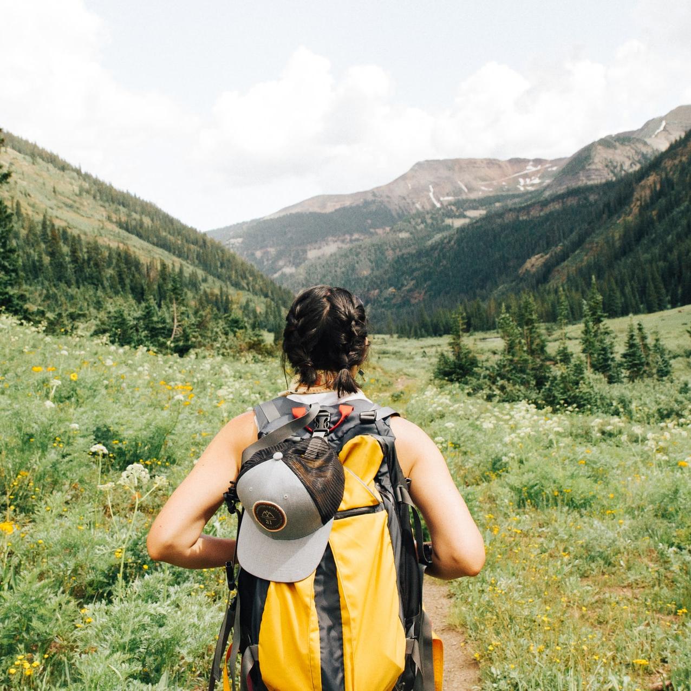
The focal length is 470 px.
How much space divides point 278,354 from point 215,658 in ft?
80.2

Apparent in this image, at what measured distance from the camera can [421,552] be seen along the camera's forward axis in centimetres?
183

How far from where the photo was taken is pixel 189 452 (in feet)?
20.8

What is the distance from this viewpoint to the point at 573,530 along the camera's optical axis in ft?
17.7

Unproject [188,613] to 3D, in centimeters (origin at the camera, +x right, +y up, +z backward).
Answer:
(-108, -185, -324)

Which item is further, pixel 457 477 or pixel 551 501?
pixel 457 477

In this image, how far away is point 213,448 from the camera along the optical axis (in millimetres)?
1946

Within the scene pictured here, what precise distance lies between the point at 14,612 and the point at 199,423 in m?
4.72

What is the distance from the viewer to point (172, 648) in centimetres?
299

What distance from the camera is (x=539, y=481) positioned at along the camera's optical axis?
651 centimetres

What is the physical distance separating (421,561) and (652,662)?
2.88m

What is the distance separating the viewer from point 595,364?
32031 millimetres

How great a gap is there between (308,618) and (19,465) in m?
4.32

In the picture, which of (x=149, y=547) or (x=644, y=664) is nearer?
(x=149, y=547)

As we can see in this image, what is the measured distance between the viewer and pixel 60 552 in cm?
356

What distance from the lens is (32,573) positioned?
9.45 feet

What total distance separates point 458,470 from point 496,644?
4.01 m

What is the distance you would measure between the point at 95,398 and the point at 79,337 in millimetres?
7940

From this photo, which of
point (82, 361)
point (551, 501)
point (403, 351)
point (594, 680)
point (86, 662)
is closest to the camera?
point (86, 662)

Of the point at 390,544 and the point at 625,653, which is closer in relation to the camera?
the point at 390,544

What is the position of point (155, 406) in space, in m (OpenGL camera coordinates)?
(-3.26, -1.05, -8.05)

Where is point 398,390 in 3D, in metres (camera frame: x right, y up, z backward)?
(2.49, -2.14, -22.19)

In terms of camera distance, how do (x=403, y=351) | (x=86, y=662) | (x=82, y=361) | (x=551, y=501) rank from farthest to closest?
(x=403, y=351), (x=82, y=361), (x=551, y=501), (x=86, y=662)
